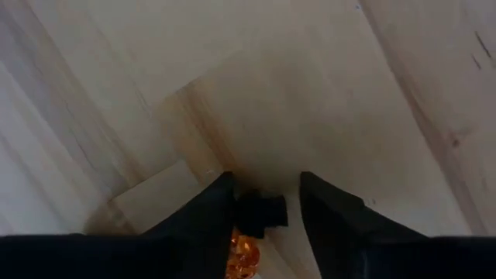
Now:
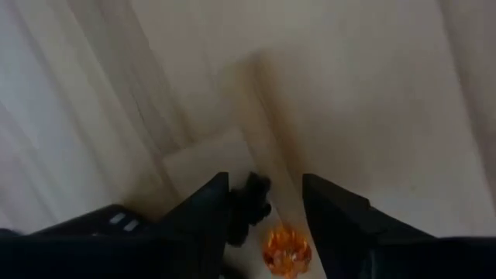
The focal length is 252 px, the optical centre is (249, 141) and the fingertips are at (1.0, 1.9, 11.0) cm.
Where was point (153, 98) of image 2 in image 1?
[97, 139]
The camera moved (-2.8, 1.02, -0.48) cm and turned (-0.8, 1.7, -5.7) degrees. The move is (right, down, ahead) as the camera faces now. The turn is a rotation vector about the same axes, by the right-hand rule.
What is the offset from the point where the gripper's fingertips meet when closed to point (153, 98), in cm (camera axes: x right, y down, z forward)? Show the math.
Match in image 1: (97, 139)
Lens distortion: small
With the camera's turn undone = (97, 139) rotated by (0.8, -1.7, 5.7) degrees = (88, 120)
Disparity in x = 88 - 153 = -65 px
Pixels from centre = 88 - 249 = -161 px
Depth = (focal length × move right - pixels from centre × move ahead) / disparity = (252 × (-2.8) - (-161) × (-0.48)) / (-65) = (-705.6 - 77.28) / (-65) = -782.88 / (-65) = 12.0 cm
Right of the camera = (x - centre x) × depth / focal length = (153 - 249) × 12.0 / 252 = -4.6 cm
Down from the camera = (y - centre y) × depth / focal length = (98 - 141) × 12.0 / 252 = -2.0 cm
From the fingertips = (right, down, depth) - fingertips = (-4.6, -2.0, 12.0) - (1.0, 1.9, 11.0) = (-5.6, -3.9, 1.0) cm
If I closed now, would that point be between the fingertips? no
